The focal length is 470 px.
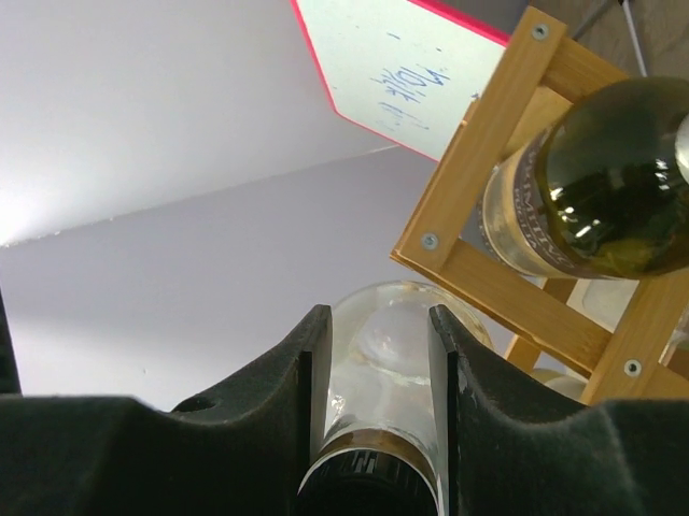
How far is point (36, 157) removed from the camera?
2.085 ft

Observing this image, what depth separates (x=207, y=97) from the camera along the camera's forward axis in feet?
1.947

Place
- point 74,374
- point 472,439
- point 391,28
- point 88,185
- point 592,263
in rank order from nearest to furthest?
1. point 472,439
2. point 592,263
3. point 391,28
4. point 88,185
5. point 74,374

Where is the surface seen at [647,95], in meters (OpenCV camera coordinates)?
(0.095, -0.051, 0.139)

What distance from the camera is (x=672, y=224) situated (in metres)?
0.138

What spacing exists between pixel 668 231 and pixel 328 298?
0.699 meters

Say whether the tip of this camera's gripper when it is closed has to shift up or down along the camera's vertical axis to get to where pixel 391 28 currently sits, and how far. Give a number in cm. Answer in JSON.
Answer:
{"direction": "up", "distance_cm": 17.6}

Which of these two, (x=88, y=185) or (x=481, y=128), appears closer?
(x=481, y=128)

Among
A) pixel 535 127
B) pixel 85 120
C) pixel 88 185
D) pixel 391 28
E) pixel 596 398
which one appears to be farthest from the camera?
pixel 88 185

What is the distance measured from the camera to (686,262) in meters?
0.151

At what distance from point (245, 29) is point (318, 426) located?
482mm

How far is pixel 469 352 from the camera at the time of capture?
3.91 inches

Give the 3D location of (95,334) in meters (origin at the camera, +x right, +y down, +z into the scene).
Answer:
(-0.436, 0.136, 0.857)

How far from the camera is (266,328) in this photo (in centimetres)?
82.5

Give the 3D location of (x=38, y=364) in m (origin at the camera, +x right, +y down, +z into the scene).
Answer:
(-0.533, 0.188, 0.858)

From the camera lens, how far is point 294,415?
0.084 m

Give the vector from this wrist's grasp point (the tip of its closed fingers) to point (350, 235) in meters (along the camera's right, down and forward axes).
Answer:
(0.001, -0.057, 0.691)

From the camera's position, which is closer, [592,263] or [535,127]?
[592,263]

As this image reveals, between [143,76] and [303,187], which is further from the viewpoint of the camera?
[303,187]

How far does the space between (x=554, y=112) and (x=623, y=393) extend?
0.130 meters

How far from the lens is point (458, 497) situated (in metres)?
0.091

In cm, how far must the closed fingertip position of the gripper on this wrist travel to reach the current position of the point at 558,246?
7.7

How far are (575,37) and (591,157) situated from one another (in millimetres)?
368

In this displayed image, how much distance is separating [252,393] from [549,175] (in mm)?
134

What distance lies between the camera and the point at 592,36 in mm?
409

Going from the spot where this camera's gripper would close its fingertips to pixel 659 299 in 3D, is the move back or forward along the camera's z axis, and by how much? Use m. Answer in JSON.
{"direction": "forward", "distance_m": 0.041}

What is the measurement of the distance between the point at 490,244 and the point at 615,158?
0.396 feet
